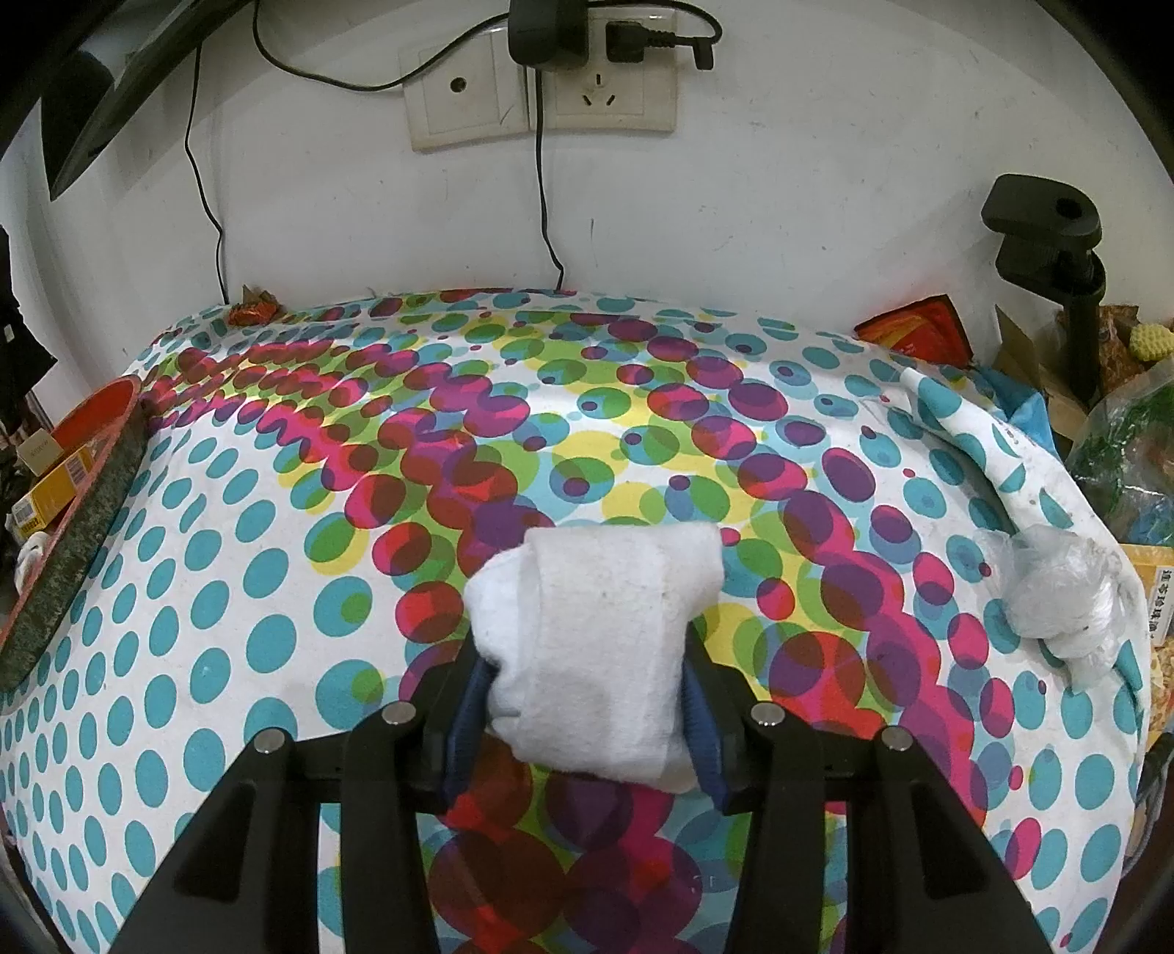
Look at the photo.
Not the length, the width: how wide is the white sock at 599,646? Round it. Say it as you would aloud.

Five centimetres

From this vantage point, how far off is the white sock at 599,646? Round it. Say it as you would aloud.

Nine centimetres

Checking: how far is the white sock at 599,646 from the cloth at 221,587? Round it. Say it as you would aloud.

Seventeen centimetres

